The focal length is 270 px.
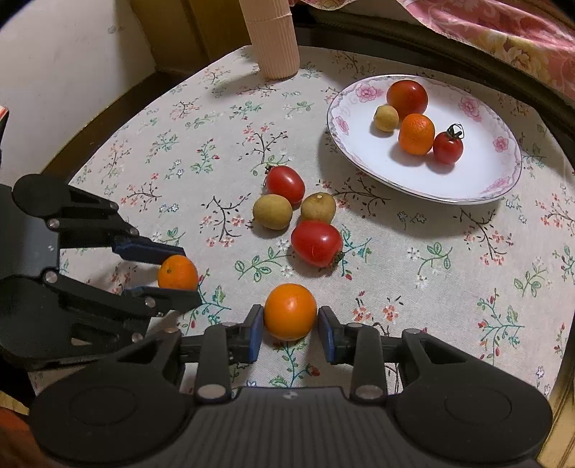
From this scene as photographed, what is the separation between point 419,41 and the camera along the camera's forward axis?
219 millimetres

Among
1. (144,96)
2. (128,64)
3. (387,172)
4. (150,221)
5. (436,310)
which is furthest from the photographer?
(144,96)

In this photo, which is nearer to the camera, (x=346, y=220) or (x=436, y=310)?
(x=436, y=310)

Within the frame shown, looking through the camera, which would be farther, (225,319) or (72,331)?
(225,319)

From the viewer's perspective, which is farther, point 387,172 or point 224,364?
point 387,172

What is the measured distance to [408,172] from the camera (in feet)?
0.65

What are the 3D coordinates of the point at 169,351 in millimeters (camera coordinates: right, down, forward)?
(-39, 32, 75)

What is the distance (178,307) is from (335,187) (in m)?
0.15

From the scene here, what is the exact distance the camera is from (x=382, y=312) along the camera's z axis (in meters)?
0.16

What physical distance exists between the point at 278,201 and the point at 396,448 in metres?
0.17

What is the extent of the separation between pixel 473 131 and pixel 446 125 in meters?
0.03

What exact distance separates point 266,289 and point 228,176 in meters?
0.12

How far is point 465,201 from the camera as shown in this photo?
0.479 feet

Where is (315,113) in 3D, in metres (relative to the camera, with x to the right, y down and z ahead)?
(0.027, -0.146, 0.262)

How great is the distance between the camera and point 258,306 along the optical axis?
0.14 meters

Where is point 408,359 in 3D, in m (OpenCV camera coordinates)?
(0.038, 0.035, 0.075)

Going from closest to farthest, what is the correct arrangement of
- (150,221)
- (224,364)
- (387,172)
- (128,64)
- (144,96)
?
(224,364), (387,172), (150,221), (128,64), (144,96)

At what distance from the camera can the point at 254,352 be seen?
0.11 m

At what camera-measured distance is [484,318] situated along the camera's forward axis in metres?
0.14

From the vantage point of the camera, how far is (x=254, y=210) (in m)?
0.19

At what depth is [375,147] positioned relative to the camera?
216 mm

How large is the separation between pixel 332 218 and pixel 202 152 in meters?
0.16

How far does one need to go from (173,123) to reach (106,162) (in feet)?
0.36
